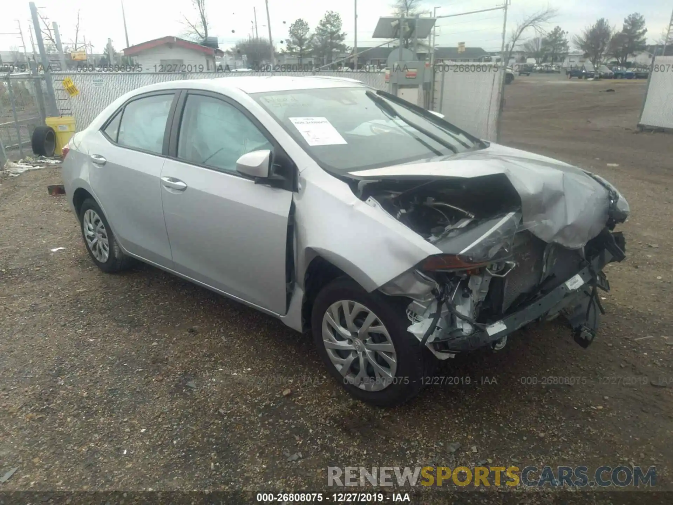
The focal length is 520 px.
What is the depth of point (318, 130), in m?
3.285
